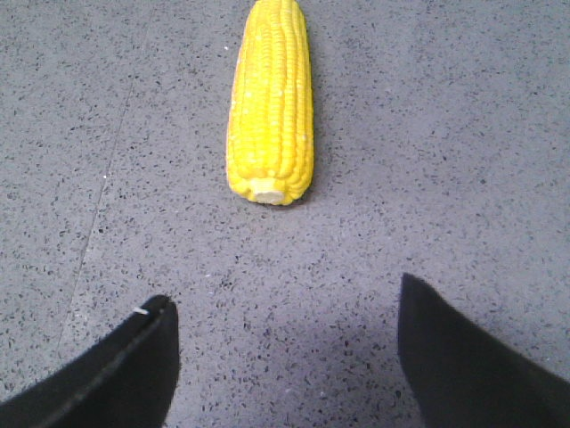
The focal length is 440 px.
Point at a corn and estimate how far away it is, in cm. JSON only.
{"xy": [269, 102], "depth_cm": 25.1}
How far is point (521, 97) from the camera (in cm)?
31.0
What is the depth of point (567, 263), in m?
0.250
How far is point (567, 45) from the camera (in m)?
0.334
